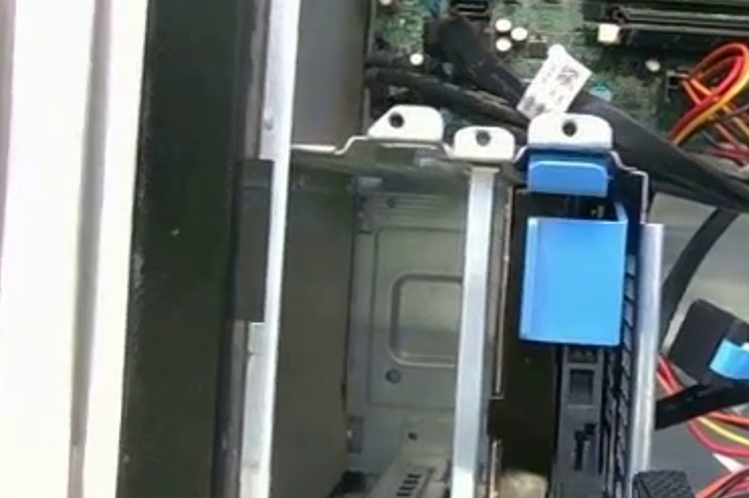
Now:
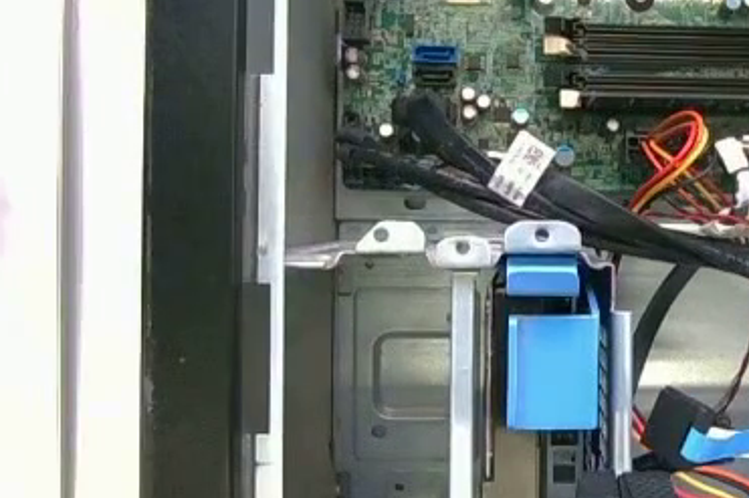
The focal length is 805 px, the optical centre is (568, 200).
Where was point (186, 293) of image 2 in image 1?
[183, 161]
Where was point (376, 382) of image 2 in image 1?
[394, 324]
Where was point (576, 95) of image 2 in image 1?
[616, 30]
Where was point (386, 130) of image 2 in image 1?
[417, 59]
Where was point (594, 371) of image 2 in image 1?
[620, 282]
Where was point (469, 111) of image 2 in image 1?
[503, 44]
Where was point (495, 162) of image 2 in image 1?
[526, 84]
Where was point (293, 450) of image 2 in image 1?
[301, 377]
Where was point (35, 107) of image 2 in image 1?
[65, 27]
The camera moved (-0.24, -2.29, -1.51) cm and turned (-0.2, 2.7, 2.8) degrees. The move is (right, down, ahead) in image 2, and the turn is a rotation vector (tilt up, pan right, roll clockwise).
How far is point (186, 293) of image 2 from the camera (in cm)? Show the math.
Same point in image 1: (183, 161)
Lens distortion: small
With the camera's turn undone = (183, 161) rotated by (0.2, -2.7, -2.8) degrees = (134, 177)
Shift in y = 177 - 293 = -116 px
Pixels from centre = 177 - 200 = -23 px
Depth = (focal length * move down - pixels from centre * move ahead) / shift = (805 * (-2.29) - (-23) * (-1.51)) / (-116) = (-1843.45 - 34.73) / (-116) = -1878.18 / (-116) = 16.2 cm
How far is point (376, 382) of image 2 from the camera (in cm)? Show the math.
Same point in image 1: (394, 324)
Lens distortion: small
With the camera's turn undone = (394, 324) rotated by (0.2, -2.7, -2.8) degrees = (360, 332)
Shift in y = 332 - 382 = -50 px
Pixels from centre = 332 - 200 = 132 px
Depth = (focal length * move down - pixels from centre * move ahead) / shift = (805 * (-2.29) - 132 * (-1.51)) / (-50) = (-1843.45 - (-199.32)) / (-50) = -1644.13 / (-50) = 32.9 cm
